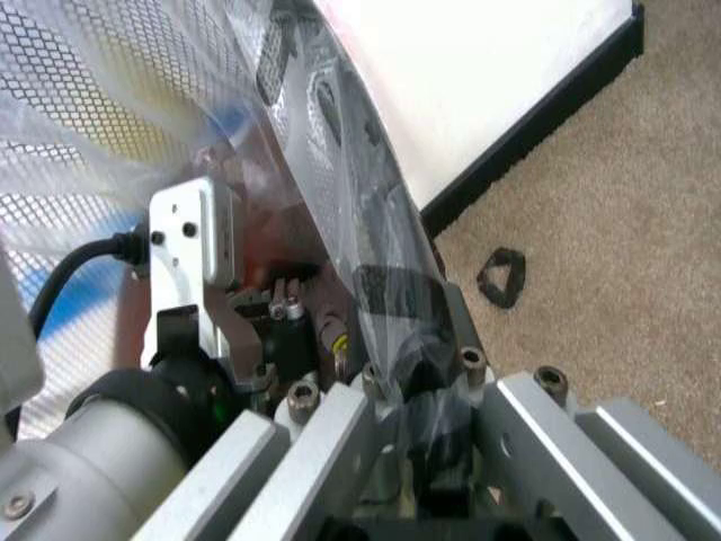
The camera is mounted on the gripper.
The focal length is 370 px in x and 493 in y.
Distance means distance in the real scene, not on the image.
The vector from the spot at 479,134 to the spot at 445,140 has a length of 0.051 meters.
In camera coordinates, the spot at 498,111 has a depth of 0.491 meters.
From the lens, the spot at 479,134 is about 0.502 meters away.
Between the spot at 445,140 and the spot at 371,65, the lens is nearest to the spot at 371,65.
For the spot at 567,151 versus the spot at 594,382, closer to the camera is the spot at 594,382.
